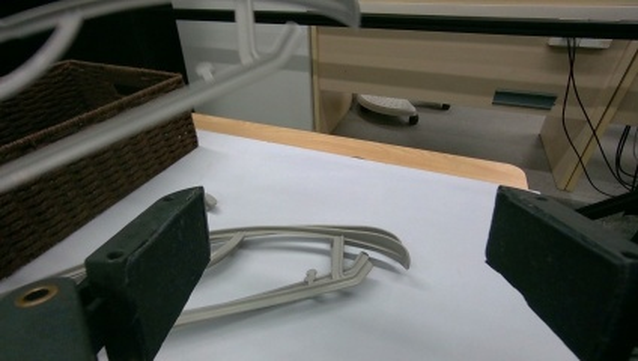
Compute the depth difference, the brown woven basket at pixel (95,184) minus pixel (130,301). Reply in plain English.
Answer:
About 32.8 centimeters further away.
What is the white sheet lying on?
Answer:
The white sheet is lying on a table with a light wooden edge.
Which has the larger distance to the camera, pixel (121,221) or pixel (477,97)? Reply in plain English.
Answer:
That's pixel (477,97).
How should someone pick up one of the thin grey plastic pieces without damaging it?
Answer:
Grip it gently by a sturdy part of its frame and lift it slowly, without bending or twisting the thin bars.
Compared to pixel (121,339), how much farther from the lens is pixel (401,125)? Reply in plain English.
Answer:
About 187.6 centimeters further away.
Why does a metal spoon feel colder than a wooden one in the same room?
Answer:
Metal conducts heat away from your hand faster than wood does, so it feels colder even at the same temperature.
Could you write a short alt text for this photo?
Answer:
A robot gripper's view of a white-covered table with pale grey plastic hangers and a brown woven basket in an office-like room.
